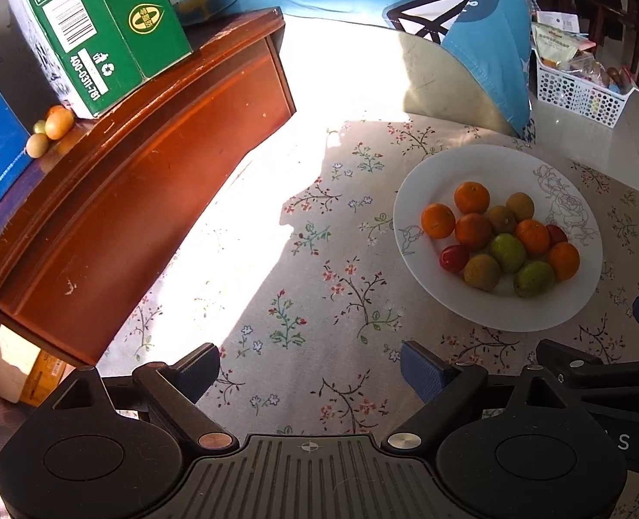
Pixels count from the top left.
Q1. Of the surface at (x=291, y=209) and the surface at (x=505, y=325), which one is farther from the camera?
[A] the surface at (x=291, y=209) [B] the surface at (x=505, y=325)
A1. [A]

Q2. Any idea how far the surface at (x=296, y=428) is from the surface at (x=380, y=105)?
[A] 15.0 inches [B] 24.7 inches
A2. [A]

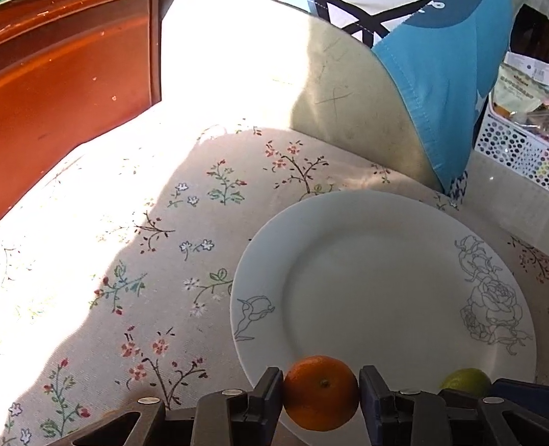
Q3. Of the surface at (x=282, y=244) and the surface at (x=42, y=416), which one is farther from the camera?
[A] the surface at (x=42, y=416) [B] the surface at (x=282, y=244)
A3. [B]

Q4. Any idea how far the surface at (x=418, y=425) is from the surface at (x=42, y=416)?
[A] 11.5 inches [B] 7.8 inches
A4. [B]

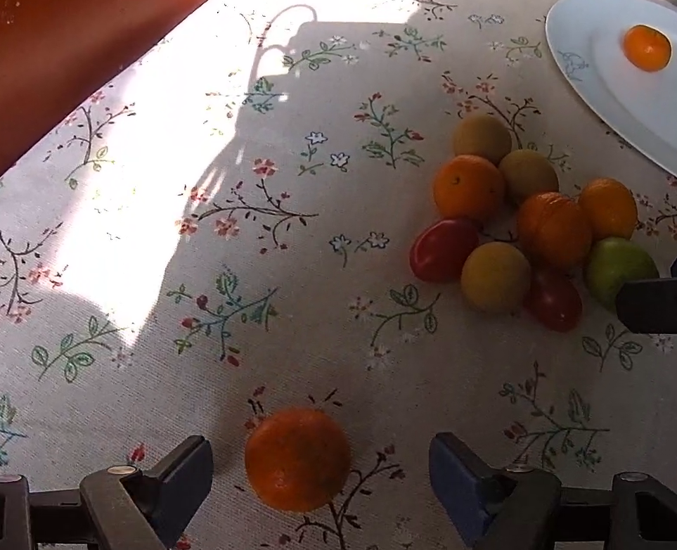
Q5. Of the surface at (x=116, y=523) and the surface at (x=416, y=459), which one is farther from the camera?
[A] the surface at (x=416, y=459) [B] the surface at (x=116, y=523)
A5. [A]

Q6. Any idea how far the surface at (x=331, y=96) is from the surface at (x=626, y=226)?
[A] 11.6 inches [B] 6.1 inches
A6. [B]

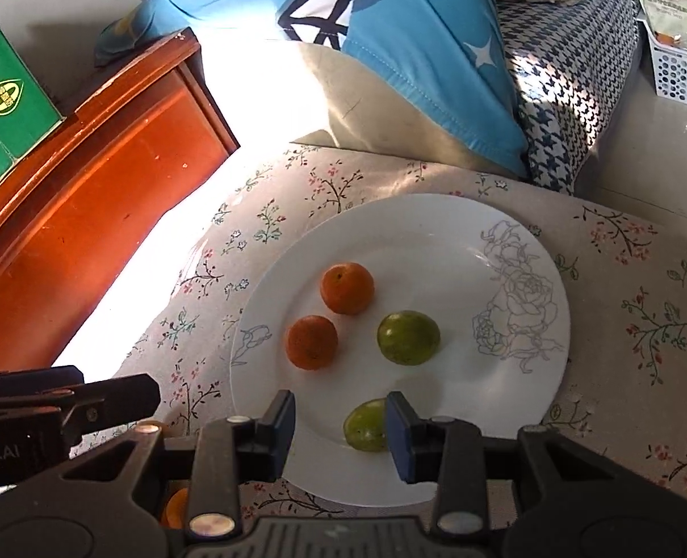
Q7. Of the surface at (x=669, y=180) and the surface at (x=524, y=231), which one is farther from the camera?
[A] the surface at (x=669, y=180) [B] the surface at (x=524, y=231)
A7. [A]

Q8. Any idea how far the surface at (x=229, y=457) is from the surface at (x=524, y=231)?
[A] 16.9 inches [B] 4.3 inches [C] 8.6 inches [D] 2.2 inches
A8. [C]

